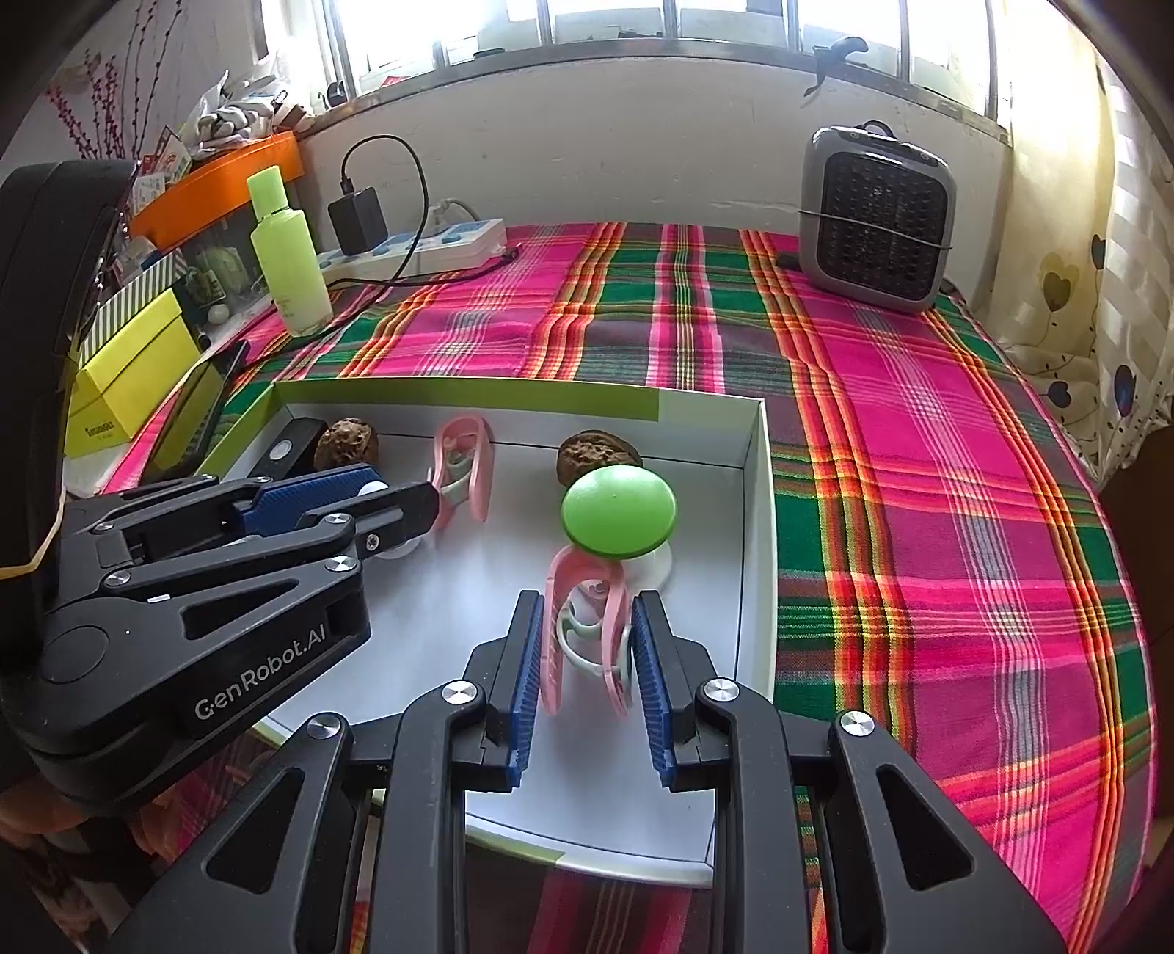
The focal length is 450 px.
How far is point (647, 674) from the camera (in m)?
0.092
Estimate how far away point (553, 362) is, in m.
0.235
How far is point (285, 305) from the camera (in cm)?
29.2
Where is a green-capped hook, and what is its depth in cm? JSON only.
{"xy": [617, 514], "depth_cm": 12.6}
